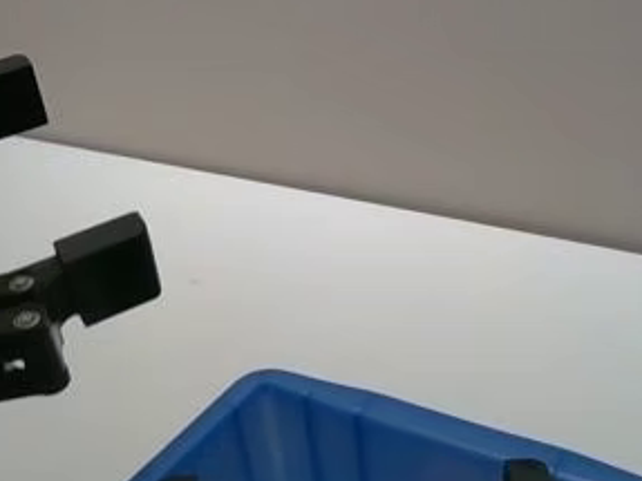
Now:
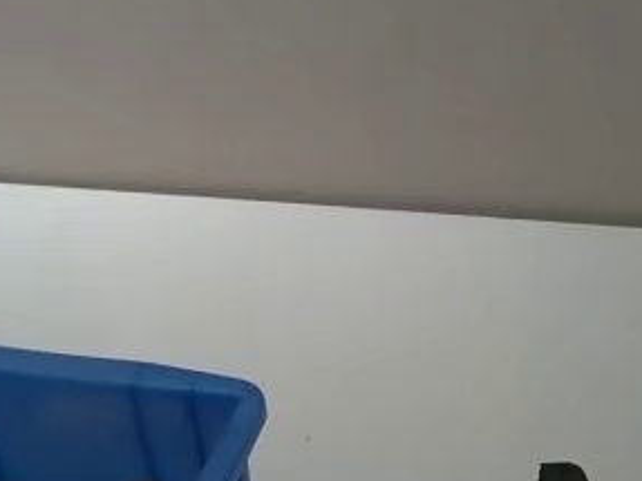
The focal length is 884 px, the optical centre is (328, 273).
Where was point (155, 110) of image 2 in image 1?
[538, 149]
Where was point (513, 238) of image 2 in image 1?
out of view
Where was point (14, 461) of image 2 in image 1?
out of view
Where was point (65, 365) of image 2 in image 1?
[474, 438]
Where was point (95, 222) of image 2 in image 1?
[458, 261]
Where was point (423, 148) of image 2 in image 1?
out of view
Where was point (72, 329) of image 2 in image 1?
[438, 378]
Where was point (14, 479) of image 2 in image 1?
out of view
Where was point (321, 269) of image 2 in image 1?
out of view
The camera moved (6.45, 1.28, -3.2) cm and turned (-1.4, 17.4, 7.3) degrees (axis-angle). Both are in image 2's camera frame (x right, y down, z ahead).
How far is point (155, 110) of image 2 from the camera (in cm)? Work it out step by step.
In image 1: (538, 149)
Lens distortion: small
Corrected for the turn = (538, 149) rotated by (1.4, -17.4, -7.3) degrees = (248, 122)
Shift in x = 248 - 155 = 93 px
Pixels from centre = 248 - 328 = -80 px
Depth = (focal length * move right - pixels from centre * move ahead) / shift = (884 * 6.45 - (-80) * (-3.2)) / 93 = (5701.8 - 256) / 93 = 5445.8 / 93 = 58.6 cm
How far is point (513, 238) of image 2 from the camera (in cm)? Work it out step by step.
In image 1: out of view, so can't triangulate
Depth by eye ~ 53.0 cm
